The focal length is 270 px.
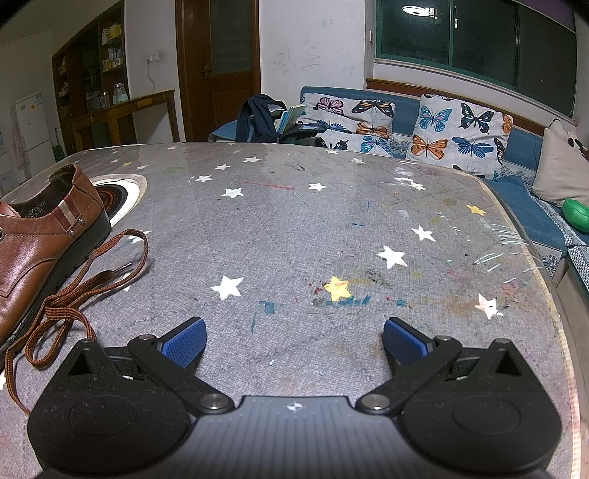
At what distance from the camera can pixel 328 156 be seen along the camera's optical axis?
40.3 centimetres

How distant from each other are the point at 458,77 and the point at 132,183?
7.841 ft

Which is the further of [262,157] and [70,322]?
[262,157]

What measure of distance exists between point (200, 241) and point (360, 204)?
16.4cm

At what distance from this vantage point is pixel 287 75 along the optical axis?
64.53 inches

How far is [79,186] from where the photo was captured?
179 mm

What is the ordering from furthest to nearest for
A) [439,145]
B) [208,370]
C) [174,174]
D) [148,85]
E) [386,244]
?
[148,85], [439,145], [174,174], [386,244], [208,370]

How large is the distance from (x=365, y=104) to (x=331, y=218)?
1460mm

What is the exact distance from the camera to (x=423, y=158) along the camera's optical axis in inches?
51.42

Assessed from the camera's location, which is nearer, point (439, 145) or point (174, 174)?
point (174, 174)

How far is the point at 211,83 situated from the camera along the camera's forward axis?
2.087 metres

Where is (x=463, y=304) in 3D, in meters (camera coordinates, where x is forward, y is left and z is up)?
(0.163, -0.118, -0.034)

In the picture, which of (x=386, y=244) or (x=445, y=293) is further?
(x=386, y=244)

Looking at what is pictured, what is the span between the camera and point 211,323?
0.156 m

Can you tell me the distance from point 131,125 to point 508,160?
11.033 feet

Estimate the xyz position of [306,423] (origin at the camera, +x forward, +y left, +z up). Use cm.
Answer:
(5.1, -0.2, -3.6)

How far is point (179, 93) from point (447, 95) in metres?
2.243

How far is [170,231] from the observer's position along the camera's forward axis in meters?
0.239

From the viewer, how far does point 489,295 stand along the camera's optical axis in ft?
0.549

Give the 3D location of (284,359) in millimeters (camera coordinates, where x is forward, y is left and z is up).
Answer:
(138, 5, -55)

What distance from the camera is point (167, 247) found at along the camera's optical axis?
21.8cm

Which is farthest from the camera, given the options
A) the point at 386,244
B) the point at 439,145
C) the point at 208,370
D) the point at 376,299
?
the point at 439,145

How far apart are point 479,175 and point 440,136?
30.3cm
